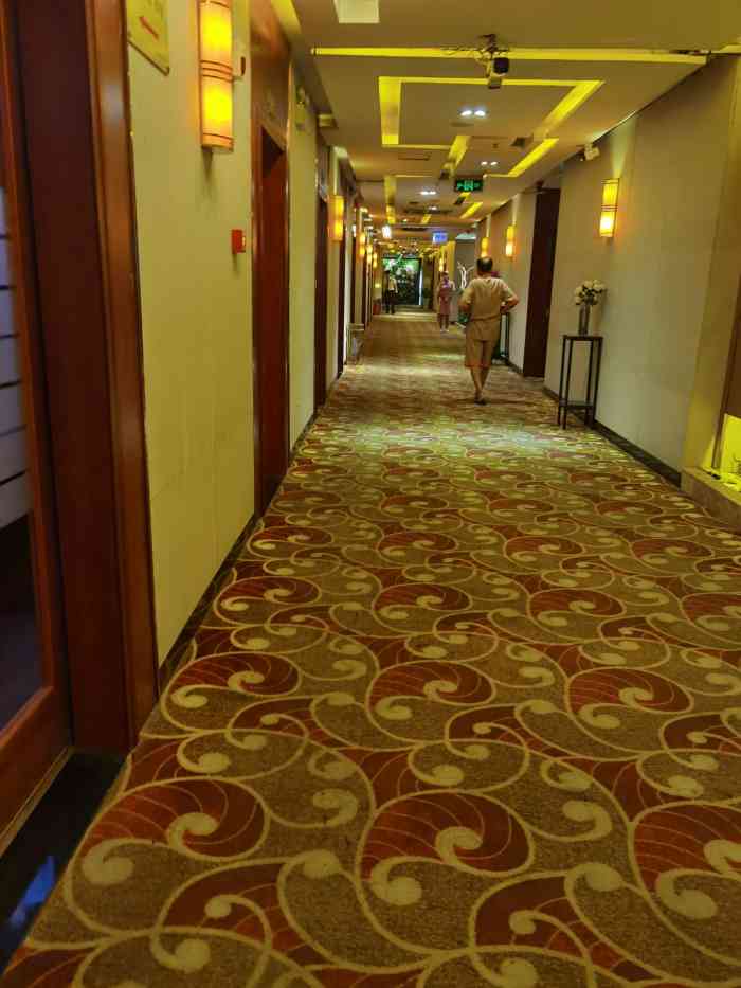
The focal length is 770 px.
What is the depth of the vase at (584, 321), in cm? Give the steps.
Edge pixels: (585, 303), (582, 335)
Real span: about 31.6 cm
Apparent span = sqrt((585 - 582)^2 + (335 - 303)^2) = 32 px
Distance = focal length * real span / apparent span = 770 * 31.6 / 32 = 760.4 cm
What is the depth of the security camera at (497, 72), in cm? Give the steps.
Edge pixels: (500, 55), (495, 89)
Real span: about 22.8 cm
Apparent span = sqrt((500 - 495)^2 + (89 - 55)^2) = 34 px
Distance = focal length * real span / apparent span = 770 * 22.8 / 34 = 516.4 cm
